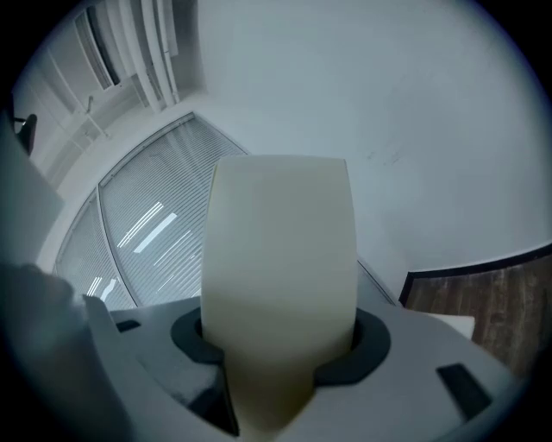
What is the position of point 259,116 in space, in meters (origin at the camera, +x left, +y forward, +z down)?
(0.105, 0.632, -0.612)

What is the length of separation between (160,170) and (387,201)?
139.1 centimetres

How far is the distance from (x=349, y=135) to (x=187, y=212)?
90.1 cm

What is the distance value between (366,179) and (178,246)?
39.62 inches

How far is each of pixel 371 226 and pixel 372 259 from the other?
217mm

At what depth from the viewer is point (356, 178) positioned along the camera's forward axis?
22.23 inches

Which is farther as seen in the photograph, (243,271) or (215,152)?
(215,152)

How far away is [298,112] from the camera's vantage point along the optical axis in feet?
1.710

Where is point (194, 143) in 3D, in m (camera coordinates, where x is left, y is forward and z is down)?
(0.626, 0.804, -0.591)

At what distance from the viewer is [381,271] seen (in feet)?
2.220

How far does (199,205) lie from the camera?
66.9 centimetres

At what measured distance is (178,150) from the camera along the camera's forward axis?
769mm

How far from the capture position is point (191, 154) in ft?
2.516

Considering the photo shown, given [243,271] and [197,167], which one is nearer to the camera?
[243,271]

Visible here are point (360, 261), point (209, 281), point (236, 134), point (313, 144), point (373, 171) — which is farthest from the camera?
point (236, 134)

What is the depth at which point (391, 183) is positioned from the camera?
1.543ft

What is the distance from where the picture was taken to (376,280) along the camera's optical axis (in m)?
0.699

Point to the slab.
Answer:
(280,251)
